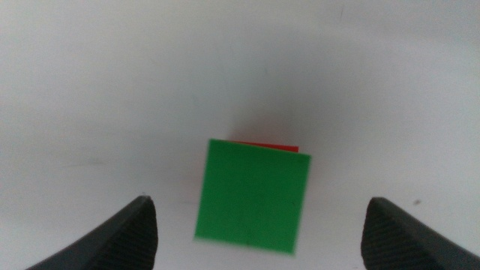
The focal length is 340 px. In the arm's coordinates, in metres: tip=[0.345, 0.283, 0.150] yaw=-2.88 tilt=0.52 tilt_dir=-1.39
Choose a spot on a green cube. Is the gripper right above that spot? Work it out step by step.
Green cube: at (253, 196)
Where the gripper would land: (248, 219)
Gap right in the picture ~ 0.002 m
Gap up in the picture ~ 0.011 m
Picture right, in the arm's axes = (cos(yaw), sin(yaw)) = (cos(-2.88), sin(-2.88)) = (-0.966, -0.259)
Picture up, in the arm's axes = (-sin(yaw), cos(yaw)) = (0.259, -0.966)
Move = gap right * picture right + gap up * picture up = 0.002 * (-0.966, -0.259) + 0.011 * (0.259, -0.966) = (0.001, -0.011) m
Goal = tip + move = (0.345, 0.283) + (0.001, -0.011) = (0.346, 0.272) m
Length of the move = sqrt(0.001**2 + (-0.011)**2) = 0.011 m
Lined up (within 0.02 m)? 0.011 < 0.02, so yes
